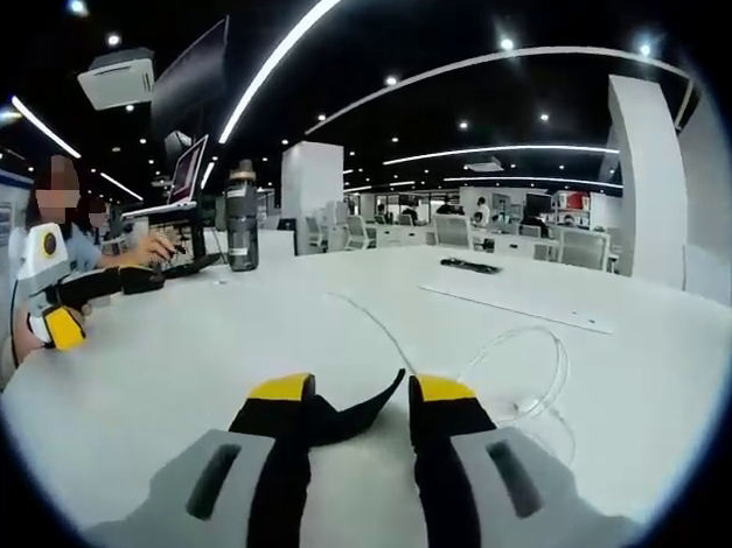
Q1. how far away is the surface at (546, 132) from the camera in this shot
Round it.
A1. 9 ft.

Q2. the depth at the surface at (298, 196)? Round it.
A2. 14 ft.

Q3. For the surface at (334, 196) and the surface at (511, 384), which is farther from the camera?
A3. The surface at (334, 196).

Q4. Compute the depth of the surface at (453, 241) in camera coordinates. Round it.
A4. 8 ft.

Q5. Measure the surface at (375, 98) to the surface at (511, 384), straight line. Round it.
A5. 13 ft.

